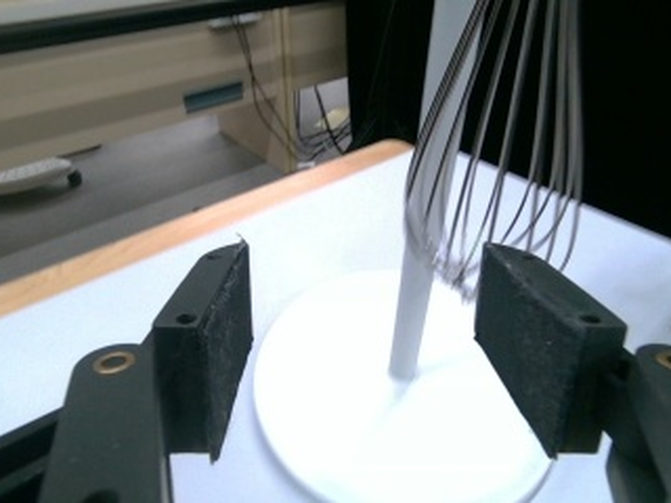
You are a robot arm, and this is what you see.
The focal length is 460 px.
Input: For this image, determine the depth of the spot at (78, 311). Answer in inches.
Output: 14.8 inches
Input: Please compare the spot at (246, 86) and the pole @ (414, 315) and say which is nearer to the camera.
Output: the pole @ (414, 315)
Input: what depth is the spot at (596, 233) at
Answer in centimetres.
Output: 46.8 centimetres
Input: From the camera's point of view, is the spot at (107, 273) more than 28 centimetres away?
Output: yes
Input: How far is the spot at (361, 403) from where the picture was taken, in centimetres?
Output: 30.5 centimetres
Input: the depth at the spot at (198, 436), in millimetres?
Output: 75 millimetres
